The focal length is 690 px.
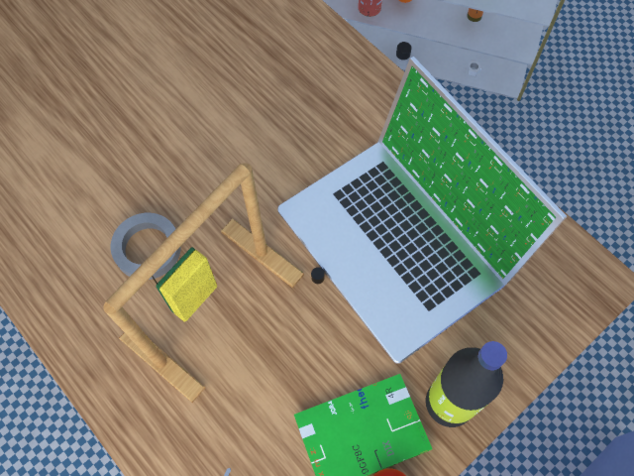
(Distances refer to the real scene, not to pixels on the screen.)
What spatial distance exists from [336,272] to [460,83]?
1116 millimetres

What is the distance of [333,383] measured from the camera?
1.087 m

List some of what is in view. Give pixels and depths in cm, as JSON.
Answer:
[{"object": "bottle", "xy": [467, 384], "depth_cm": 86.7}, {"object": "sponge", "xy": [187, 284], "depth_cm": 91.5}, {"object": "laptop", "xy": [422, 219], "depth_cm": 118.5}]

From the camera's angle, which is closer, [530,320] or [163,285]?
[163,285]

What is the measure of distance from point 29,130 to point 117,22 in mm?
284

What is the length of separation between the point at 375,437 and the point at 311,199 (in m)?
0.412

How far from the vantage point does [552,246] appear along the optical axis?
1177 mm

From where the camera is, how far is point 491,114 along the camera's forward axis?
2.018 meters

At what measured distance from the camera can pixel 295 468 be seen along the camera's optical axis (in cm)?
103.6

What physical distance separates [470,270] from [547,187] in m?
0.885

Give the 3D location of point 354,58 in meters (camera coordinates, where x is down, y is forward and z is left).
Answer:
(-0.347, 1.338, -0.072)

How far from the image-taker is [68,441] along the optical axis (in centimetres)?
165.6

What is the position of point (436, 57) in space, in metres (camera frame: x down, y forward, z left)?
(-0.547, 2.095, -0.361)

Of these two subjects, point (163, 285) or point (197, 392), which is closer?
point (163, 285)

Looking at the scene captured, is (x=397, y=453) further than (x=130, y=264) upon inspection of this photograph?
No

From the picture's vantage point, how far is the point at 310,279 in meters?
1.156

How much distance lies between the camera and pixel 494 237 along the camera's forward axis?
1101mm

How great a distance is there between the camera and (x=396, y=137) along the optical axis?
119.6 cm
